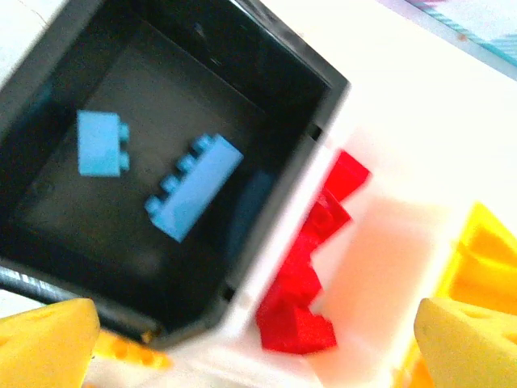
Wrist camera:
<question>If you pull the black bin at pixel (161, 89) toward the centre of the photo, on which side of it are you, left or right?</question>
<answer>right</answer>
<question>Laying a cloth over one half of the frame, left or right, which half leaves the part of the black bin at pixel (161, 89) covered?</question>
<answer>left</answer>
